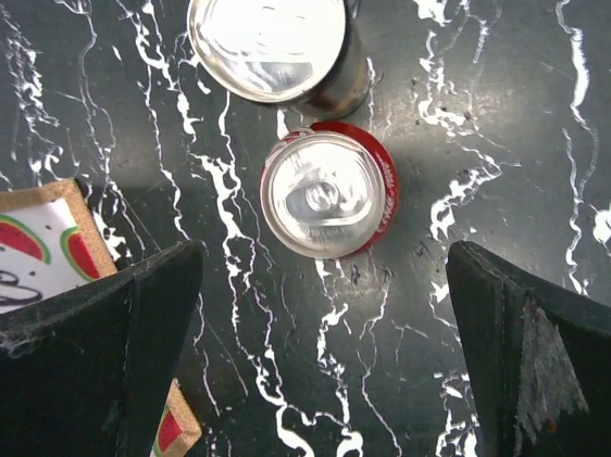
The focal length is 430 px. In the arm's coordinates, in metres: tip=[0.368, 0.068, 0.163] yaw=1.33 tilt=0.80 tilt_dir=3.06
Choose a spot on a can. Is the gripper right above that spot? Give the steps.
Can: at (329, 179)
Going straight down, the gripper lands at: (340, 231)
Gap right in the picture ~ -0.005 m
Gap up in the picture ~ 0.022 m
Picture right, in the arm's axes = (cos(yaw), sin(yaw)) = (cos(1.33), sin(1.33)) = (0.238, 0.971)
Picture up, in the arm's axes = (-sin(yaw), cos(yaw)) = (-0.971, 0.238)
Move = gap right * picture right + gap up * picture up = -0.005 * (0.238, 0.971) + 0.022 * (-0.971, 0.238) = (-0.023, 0.000) m
Goal = tip + move = (0.368, 0.068) + (-0.023, 0.000) = (0.345, 0.068) m
Distance to move = sqrt((-0.023)**2 + 0.000**2) = 0.023 m
Lined up (within 0.02 m)? 0.023 >= 0.02, so no
